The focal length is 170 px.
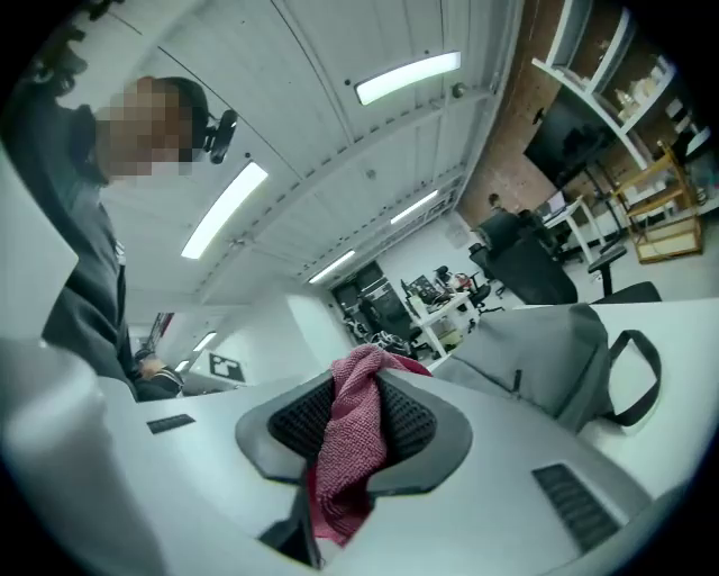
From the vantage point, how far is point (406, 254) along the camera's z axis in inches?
184.27

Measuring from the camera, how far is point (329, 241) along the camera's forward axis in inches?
142.23

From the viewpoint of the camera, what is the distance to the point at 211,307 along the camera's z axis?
2.66 metres

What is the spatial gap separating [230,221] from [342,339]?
3.71m

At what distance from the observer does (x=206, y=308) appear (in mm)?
2584

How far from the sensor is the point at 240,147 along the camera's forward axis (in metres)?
1.15

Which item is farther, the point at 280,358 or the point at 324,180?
the point at 280,358

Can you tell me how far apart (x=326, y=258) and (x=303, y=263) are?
1.823ft

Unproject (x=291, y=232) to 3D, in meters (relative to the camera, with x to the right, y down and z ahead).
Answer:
(-1.085, -0.876, 2.681)

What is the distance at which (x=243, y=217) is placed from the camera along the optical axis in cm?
186.4

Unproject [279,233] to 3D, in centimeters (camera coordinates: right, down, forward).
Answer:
(-123.5, -82.0, 252.7)

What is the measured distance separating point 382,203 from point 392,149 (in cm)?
127.2

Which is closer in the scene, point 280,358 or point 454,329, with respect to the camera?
point 454,329

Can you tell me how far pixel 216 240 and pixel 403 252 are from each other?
4.33 m

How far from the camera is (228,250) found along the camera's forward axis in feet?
7.06

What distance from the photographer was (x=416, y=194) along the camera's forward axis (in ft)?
11.61

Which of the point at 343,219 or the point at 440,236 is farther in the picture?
the point at 440,236

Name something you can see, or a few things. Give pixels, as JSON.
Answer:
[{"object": "cloth", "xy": [351, 433]}, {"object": "backpack", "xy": [549, 361]}]
